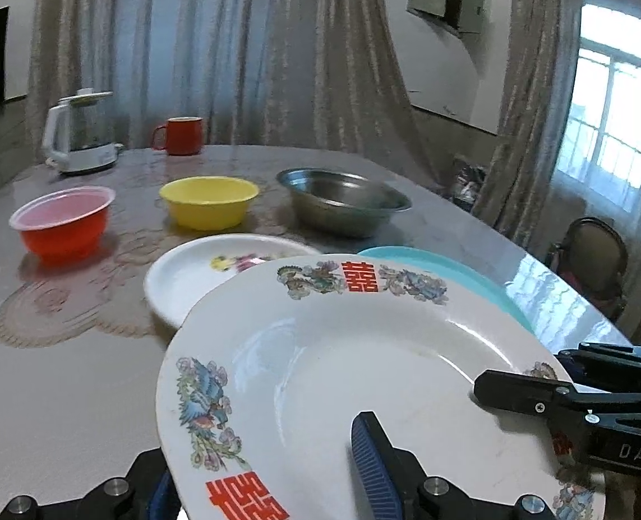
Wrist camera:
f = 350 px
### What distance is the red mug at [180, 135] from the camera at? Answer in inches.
around 27.7 inches

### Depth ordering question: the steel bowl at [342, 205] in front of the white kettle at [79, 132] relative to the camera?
yes

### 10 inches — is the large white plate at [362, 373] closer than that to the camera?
yes

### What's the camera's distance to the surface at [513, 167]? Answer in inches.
around 85.1 inches

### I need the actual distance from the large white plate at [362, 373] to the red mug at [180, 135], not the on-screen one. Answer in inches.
around 28.8 inches

